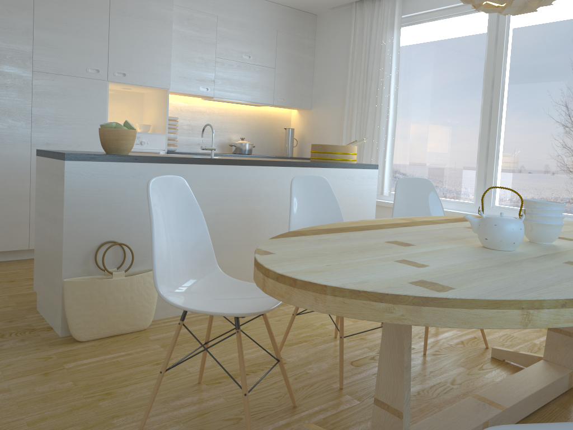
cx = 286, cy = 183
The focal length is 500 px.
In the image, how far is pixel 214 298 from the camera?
74.0 inches

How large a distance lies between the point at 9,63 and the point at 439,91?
3.80m

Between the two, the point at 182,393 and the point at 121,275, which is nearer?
the point at 182,393

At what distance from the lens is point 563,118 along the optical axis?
3.97 metres

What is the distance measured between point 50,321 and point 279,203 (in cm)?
155

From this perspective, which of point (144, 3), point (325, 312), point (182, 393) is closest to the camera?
point (325, 312)

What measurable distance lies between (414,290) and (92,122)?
385 centimetres

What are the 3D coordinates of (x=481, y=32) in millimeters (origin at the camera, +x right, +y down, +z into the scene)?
(1777, -1380, 4513)

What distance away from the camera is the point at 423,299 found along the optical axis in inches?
41.8

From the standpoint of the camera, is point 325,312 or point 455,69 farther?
point 455,69

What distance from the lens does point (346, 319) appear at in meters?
3.06

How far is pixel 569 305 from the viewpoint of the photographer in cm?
111

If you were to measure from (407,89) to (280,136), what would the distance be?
1858mm

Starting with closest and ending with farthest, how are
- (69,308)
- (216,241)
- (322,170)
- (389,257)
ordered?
1. (389,257)
2. (69,308)
3. (216,241)
4. (322,170)

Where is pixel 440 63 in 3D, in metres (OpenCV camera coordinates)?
(1.50, -1.18, 4.85)

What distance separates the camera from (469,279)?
1.23m

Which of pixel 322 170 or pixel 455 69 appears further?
pixel 455 69

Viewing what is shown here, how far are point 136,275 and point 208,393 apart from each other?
0.84 metres

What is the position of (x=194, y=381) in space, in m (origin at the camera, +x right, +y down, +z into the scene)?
(-0.40, 0.86, 2.15)

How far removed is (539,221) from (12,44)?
3.90 m

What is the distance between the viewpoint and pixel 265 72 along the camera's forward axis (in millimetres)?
5670

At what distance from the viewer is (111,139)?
8.93 ft

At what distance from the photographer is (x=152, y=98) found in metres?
5.01
